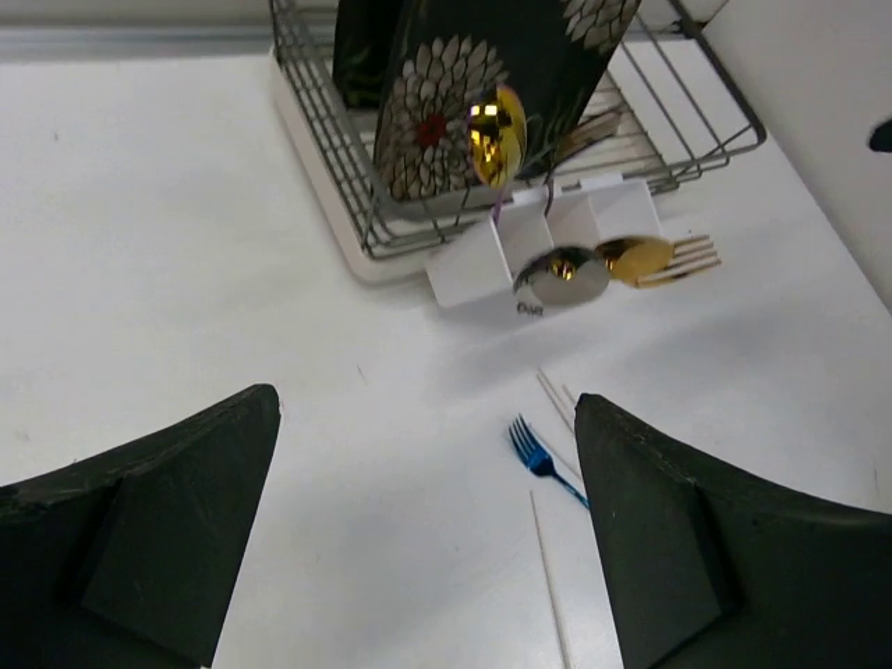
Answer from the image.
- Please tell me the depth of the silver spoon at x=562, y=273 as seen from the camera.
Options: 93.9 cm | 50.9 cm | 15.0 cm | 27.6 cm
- 27.6 cm
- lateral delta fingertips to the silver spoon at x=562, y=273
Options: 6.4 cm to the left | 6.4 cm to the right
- 6.4 cm to the right
